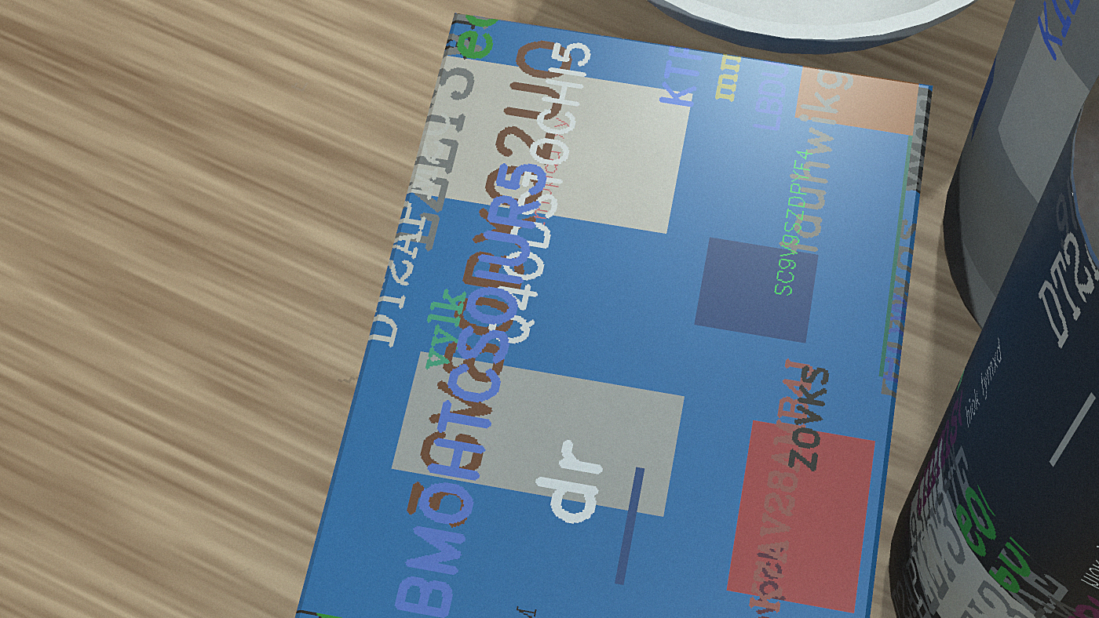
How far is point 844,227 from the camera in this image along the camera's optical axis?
0.297 metres

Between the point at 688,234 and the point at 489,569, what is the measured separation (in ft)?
0.211

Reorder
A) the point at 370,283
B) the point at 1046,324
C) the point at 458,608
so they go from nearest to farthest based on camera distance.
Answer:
the point at 1046,324, the point at 458,608, the point at 370,283

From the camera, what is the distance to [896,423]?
1.056 feet

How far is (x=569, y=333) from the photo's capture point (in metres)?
0.289

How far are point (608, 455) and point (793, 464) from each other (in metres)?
0.028

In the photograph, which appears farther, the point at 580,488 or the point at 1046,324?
the point at 580,488

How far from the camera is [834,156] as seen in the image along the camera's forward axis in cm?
30.3

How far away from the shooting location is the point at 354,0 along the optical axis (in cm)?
36.4

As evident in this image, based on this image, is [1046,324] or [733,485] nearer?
[1046,324]

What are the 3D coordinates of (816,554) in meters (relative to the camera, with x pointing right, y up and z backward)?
(0.039, -0.036, -0.272)

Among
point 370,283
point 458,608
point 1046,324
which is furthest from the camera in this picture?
point 370,283

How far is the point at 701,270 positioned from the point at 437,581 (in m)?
0.066

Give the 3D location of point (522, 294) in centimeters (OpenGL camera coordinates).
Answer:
(-0.4, 0.2, -29.2)

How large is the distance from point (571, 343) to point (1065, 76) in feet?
0.275

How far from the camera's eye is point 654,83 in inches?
12.21

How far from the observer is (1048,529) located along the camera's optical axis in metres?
0.231

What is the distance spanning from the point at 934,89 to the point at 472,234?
107mm

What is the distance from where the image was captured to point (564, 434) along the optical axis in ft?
0.923

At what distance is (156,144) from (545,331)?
0.101 meters

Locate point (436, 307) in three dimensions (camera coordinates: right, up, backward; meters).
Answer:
(-0.018, 0.000, -0.291)

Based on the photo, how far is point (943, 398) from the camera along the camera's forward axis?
1.063 feet

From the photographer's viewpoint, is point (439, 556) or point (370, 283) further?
point (370, 283)
